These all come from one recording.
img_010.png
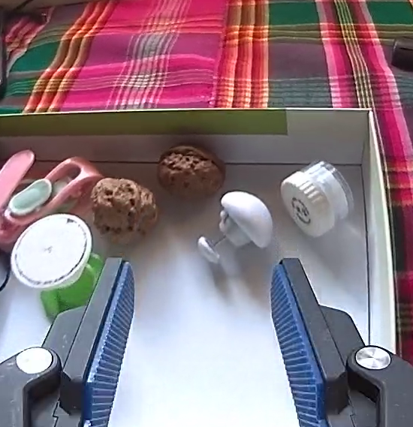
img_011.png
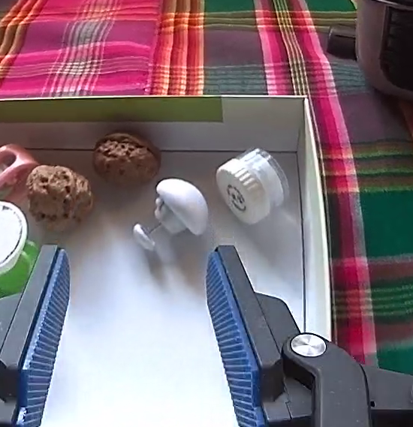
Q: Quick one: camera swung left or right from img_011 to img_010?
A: left
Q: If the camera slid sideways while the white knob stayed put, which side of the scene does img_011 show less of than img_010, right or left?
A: left
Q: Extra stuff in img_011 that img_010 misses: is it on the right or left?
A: right
